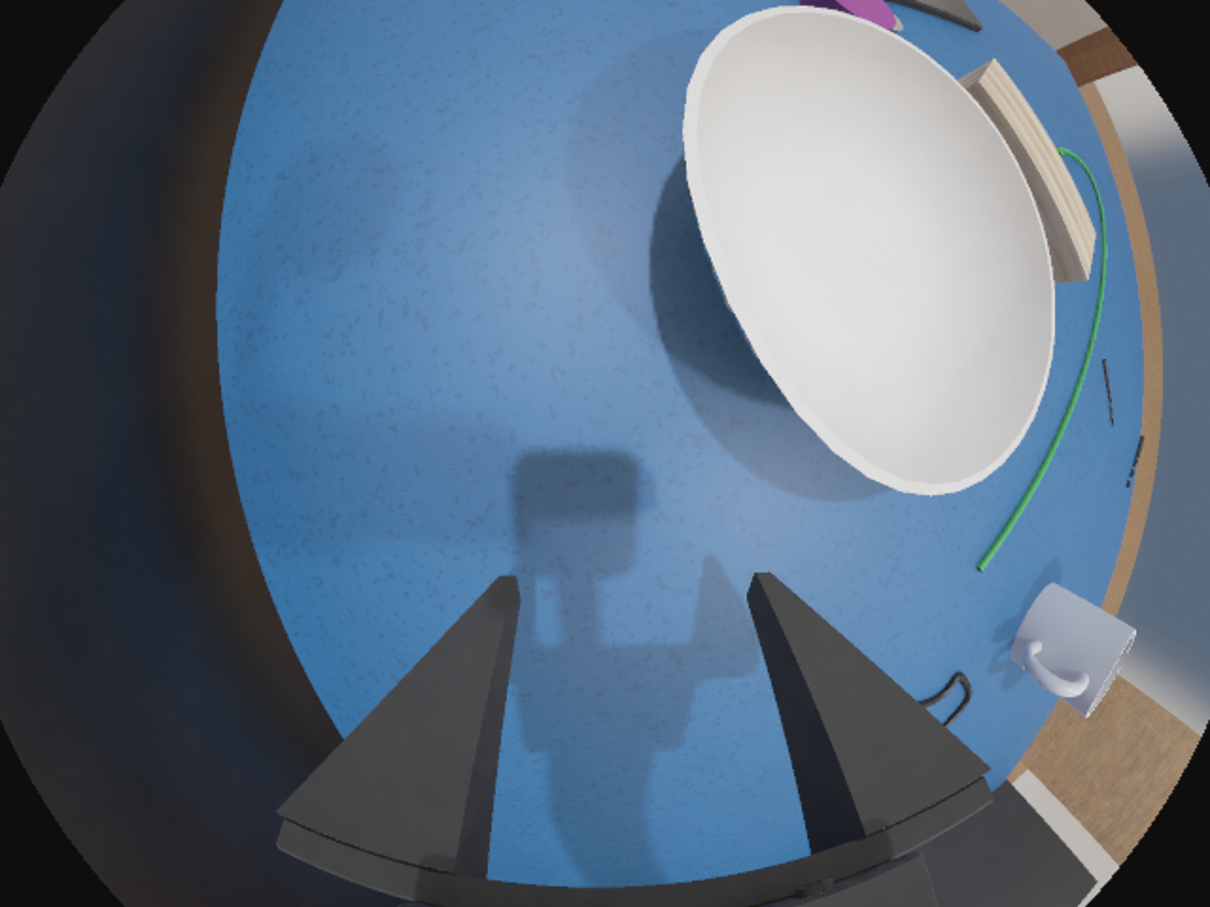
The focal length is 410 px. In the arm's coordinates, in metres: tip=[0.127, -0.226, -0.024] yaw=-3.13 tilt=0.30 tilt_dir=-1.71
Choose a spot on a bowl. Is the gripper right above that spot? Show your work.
Bowl: pixel (872, 244)
Going straight down, the gripper lands at: (620, 529)
Gap right in the picture ≈ 0.091 m
Gap up in the picture ≈ 0.102 m
Picture right, in the arm's axes = (cos(yaw), sin(yaw)) = (cos(-3.13), sin(-3.13)) = (-1.000, -0.012)
Picture up, in the arm's axes = (-sin(yaw), cos(yaw)) = (0.012, -1.000)
Move = gap right × picture right + gap up × picture up = 0.091 × (-1.000, -0.012) + 0.102 × (0.012, -1.000) = (-0.090, -0.103) m
Target = tip + move = (0.127, -0.226) + (-0.090, -0.103) = (0.037, -0.329) m
Length of the move = √((-0.090)² + (-0.103)²) = 0.137 m
Lined up (within 0.02 m)? 0.137 ≥ 0.02, so no
